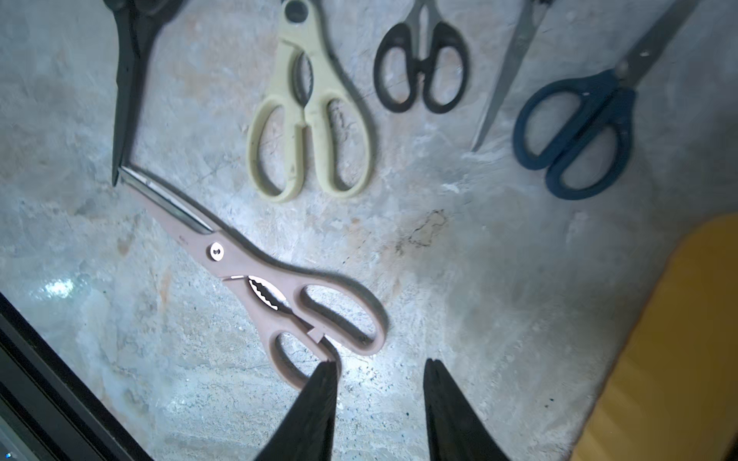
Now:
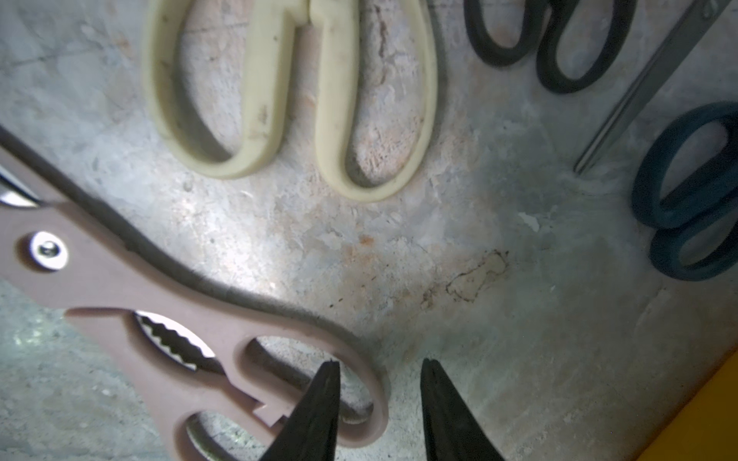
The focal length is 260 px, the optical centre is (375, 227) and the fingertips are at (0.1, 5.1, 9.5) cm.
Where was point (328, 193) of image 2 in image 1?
[330, 199]
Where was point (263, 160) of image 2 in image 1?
[296, 189]
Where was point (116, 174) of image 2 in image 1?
[239, 213]
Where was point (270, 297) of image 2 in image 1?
[310, 262]
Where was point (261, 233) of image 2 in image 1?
[302, 228]
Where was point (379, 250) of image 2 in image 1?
[363, 224]
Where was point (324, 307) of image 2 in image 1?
[340, 264]
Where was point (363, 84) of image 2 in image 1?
[337, 142]
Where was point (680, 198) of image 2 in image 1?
[550, 146]
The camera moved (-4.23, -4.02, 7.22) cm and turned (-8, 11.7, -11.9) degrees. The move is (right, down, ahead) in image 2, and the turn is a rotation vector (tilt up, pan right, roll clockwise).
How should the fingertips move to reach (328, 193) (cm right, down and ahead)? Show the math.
Match in image 1: (330, 199)
Lens distortion: small
Without the rotation = (330, 199) rotated by (8, -11.7, 11.9) degrees = (282, 143)
Parallax in y = 143 - 193 = -50 px
Pixels from centre = 143 - 227 = -84 px
Depth = (focal length · move down - pixels from centre · move ahead) / parallax = (260 · (-4.02) - (-84) · 7.22) / (-50) = (-1045.2 - (-606.48)) / (-50) = -438.72 / (-50) = 8.8 cm
Right of the camera = (x - centre x) · depth / focal length = (328 - 375) · 8.8 / 260 = -1.6 cm
Down from the camera = (y - centre y) · depth / focal length = (193 - 227) · 8.8 / 260 = -1.2 cm
From the fingertips = (right, down, depth) - fingertips = (-1.6, -1.2, 8.8) - (0.1, 5.1, 9.5) = (-1.7, -6.3, -0.7) cm
Between the fingers? no
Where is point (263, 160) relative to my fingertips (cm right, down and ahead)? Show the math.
Match in image 1: (296, 189)
Lens distortion: small
Without the rotation = (296, 189) rotated by (8, -11.7, 11.9) degrees = (244, 122)
Parallax in y = 122 - 160 = -38 px
Pixels from centre = 122 - 227 = -105 px
Depth = (focal length · move down - pixels from centre · move ahead) / parallax = (260 · (-4.02) - (-105) · 7.22) / (-38) = (-1045.2 - (-758.1)) / (-38) = -287.1 / (-38) = 7.6 cm
Right of the camera ≈ -3.3 cm
Down from the camera ≈ -1.8 cm
From the fingertips = (right, down, depth) - fingertips = (-3.3, -1.8, 7.6) - (0.1, 5.1, 9.5) = (-3.4, -6.9, -1.9) cm
Between the fingers? no
